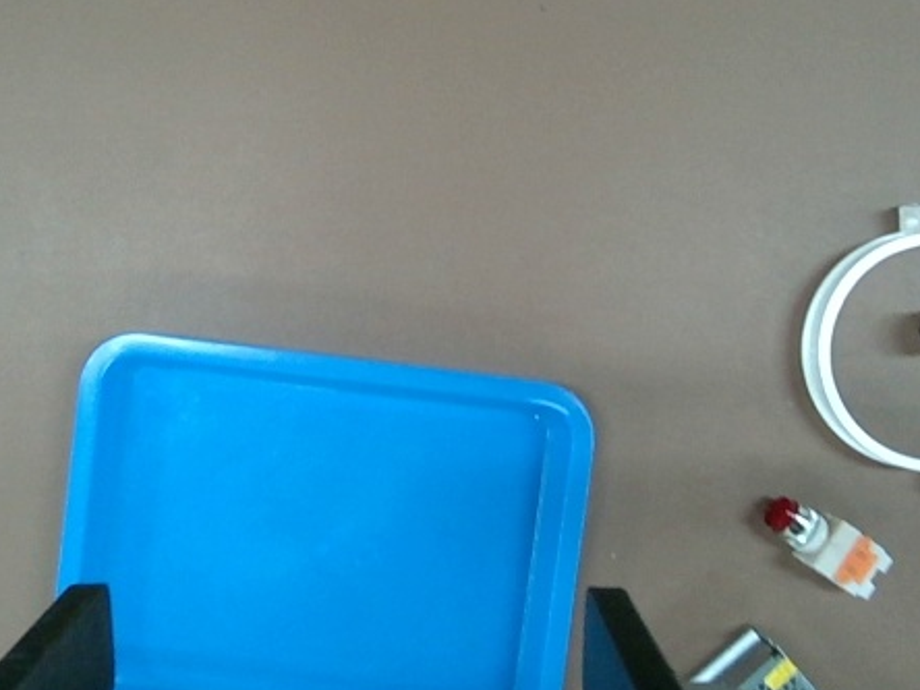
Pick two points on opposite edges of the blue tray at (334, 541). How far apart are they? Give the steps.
Actual size ≈ 32.5 cm
Opposite edges: (65, 529), (573, 589)
Size in pixels = √((573 − 65)² + (589 − 529)²) = 512 px
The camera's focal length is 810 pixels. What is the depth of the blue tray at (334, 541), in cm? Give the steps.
Distance from the camera = focal length × actual size ÷ size in pixels = 810 × 32.5 ÷ 512 = 51.4 cm
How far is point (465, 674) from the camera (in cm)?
53.9
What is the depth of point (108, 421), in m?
0.51
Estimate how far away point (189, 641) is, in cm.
53.4
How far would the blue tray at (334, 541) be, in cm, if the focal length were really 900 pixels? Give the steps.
Distance from the camera = focal length × actual size ÷ size in pixels = 900 × 32.5 ÷ 512 = 57.1 cm
